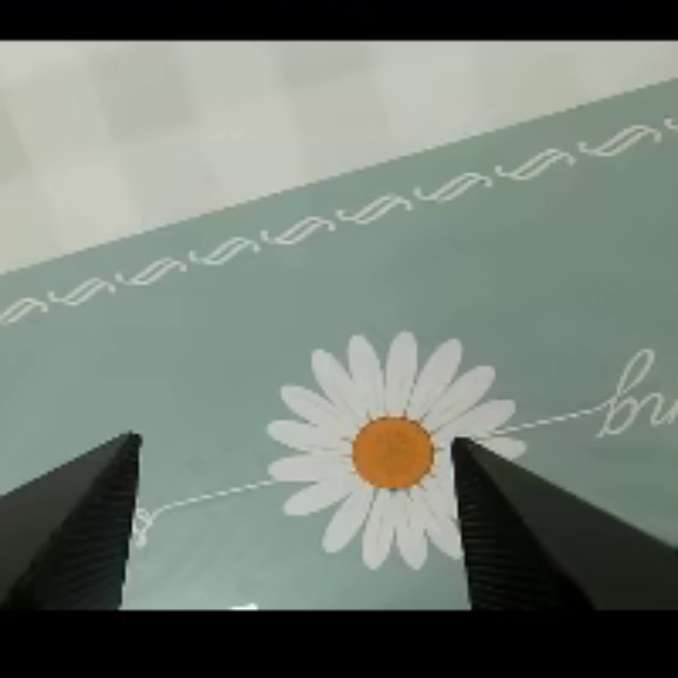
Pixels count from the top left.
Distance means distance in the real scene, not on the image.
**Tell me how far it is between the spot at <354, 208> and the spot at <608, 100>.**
113 mm

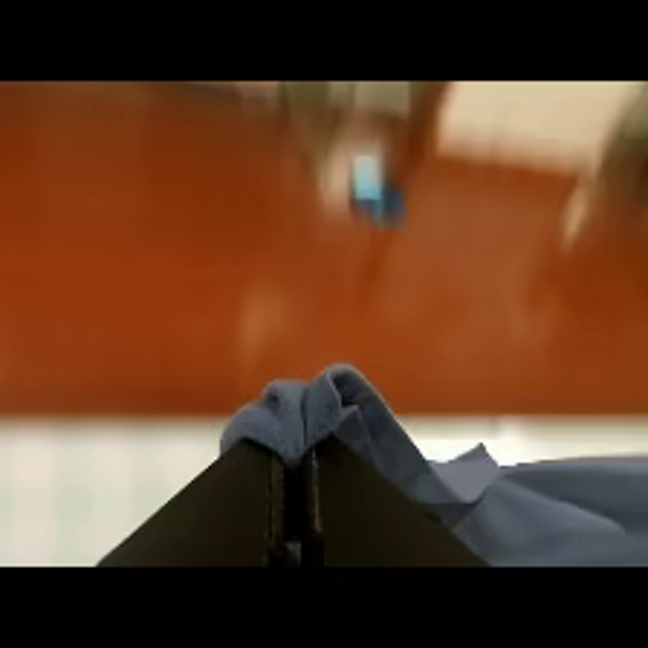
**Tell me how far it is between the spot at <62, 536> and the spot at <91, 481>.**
59 mm

